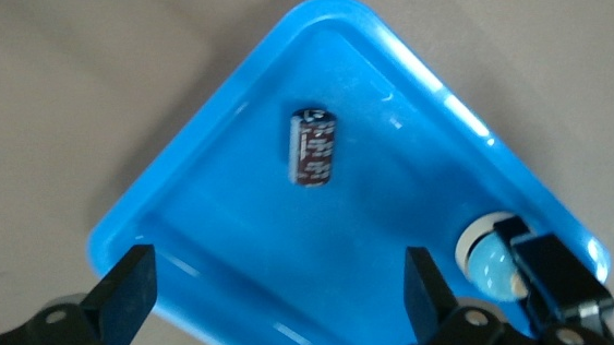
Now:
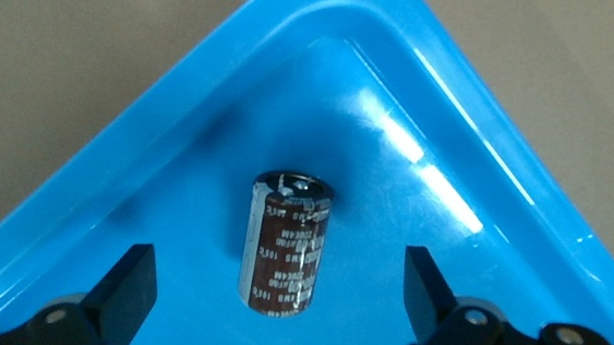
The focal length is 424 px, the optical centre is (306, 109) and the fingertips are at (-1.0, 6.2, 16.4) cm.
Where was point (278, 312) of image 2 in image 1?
[312, 184]
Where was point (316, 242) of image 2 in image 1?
[329, 145]
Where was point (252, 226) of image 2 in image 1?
[292, 140]
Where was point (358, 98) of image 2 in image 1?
[345, 62]
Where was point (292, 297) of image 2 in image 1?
[319, 175]
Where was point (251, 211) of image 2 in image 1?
[291, 132]
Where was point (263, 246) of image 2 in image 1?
[300, 150]
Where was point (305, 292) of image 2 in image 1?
[325, 172]
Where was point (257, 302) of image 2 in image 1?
[300, 180]
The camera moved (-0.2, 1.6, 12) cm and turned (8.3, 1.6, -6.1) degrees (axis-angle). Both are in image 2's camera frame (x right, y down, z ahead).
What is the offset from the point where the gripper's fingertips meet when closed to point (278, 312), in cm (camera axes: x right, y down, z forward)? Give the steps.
Match in image 1: (312, 184)
Lens distortion: small
Corrected for the turn = (312, 184) rotated by (-8.3, -1.6, 6.1) degrees = (289, 249)
Shift in y = 249 - 312 = -63 px
Pixels from centre = 249 - 109 = 140 px
Depth = (focal length × move down - pixels from centre × move ahead) / shift = (424 × 1.6 - 140 × 12) / (-63) = (678.4 - 1680) / (-63) = -1001.6 / (-63) = 15.9 cm
Right of the camera = (x - centre x) × depth / focal length = (278 - 306) × 15.9 / 424 = -1.1 cm
Down from the camera = (y - centre y) × depth / focal length = (312 - 109) × 15.9 / 424 = 7.6 cm
Offset = (right, down, depth) - fingertips = (-1.1, 7.6, 15.9) - (-1.0, 6.2, 16.4) = (-0.1, 1.4, -0.5) cm
If I closed now, would that point be between the fingertips? maybe
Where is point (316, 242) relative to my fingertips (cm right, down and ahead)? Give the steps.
Match in image 1: (329, 145)
Lens distortion: small, but the shift is too small to rely on once the turn is undone
Depth by eye ≈ 14.9 cm
Right of the camera = (x - centre x) × depth / focal length = (316 - 306) × 14.9 / 424 = 0.4 cm
Down from the camera = (y - centre y) × depth / focal length = (242 - 109) × 14.9 / 424 = 4.7 cm
Offset = (right, down, depth) - fingertips = (0.4, 4.7, 14.9) - (-1.0, 6.2, 16.4) = (1.4, -1.5, -1.5) cm
If I closed now, would that point be between the fingertips? maybe
